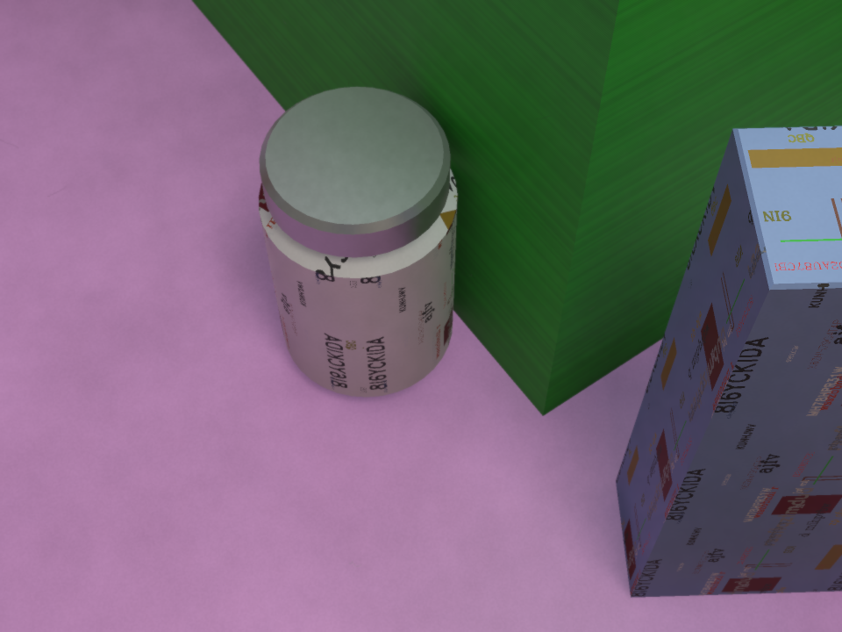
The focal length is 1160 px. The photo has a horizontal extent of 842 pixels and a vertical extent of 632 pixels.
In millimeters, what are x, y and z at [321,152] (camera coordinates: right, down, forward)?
(-29, -47, 336)

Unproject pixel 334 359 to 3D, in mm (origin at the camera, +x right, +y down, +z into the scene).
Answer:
(-28, 14, 379)

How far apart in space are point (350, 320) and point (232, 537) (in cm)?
8.3

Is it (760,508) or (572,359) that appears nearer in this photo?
(760,508)

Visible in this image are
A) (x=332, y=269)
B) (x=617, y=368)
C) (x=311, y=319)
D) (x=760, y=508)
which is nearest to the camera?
(x=760, y=508)

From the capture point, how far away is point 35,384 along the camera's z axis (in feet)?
1.336

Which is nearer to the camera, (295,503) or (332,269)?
(332,269)

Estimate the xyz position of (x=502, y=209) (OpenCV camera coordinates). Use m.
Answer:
(0.024, -0.031, 0.343)

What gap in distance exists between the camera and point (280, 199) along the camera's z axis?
32.7 cm

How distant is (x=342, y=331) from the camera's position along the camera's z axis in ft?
1.188

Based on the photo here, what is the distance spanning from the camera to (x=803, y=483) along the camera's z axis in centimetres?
29.4

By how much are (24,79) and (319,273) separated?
21.9cm

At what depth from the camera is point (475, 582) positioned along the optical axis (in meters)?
0.368

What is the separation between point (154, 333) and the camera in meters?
0.418

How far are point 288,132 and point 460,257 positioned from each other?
0.265ft

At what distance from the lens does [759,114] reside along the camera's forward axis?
0.325 metres

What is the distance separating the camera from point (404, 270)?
339 mm

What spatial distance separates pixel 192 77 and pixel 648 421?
0.258m

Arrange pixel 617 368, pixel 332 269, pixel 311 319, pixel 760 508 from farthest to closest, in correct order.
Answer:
1. pixel 617 368
2. pixel 311 319
3. pixel 332 269
4. pixel 760 508

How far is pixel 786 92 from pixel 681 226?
0.049m

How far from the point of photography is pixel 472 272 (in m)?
0.389

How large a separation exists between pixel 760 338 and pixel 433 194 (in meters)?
0.122

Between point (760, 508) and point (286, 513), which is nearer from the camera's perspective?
point (760, 508)
